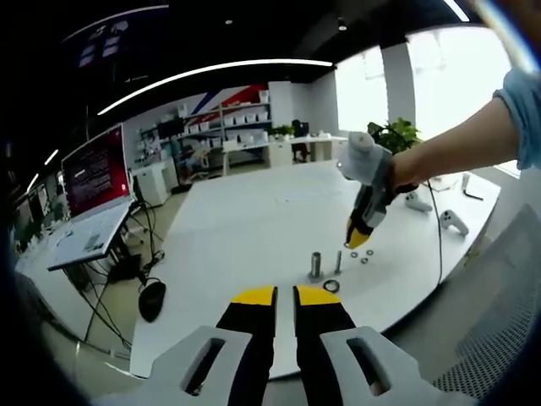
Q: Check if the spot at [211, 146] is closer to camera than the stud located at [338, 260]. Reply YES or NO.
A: NO
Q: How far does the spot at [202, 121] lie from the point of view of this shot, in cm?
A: roughly 500 centimeters
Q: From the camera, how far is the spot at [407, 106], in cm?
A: roughly 192 centimeters
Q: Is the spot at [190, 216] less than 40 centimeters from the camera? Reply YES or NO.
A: NO
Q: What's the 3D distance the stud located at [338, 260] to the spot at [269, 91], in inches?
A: roughly 240 inches
